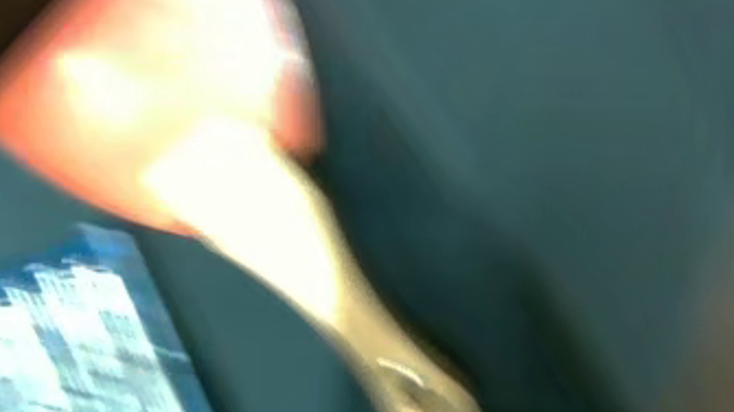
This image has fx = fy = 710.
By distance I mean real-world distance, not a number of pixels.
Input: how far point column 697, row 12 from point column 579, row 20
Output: About 6 centimetres
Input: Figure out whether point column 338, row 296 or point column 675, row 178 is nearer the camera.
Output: Point column 338, row 296
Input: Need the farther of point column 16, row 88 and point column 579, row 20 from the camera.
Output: Point column 579, row 20
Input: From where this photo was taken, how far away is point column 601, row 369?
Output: About 29 centimetres
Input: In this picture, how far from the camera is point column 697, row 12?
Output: About 33 centimetres
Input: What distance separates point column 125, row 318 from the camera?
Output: About 23 centimetres
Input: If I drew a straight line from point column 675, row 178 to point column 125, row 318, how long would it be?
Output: About 23 centimetres
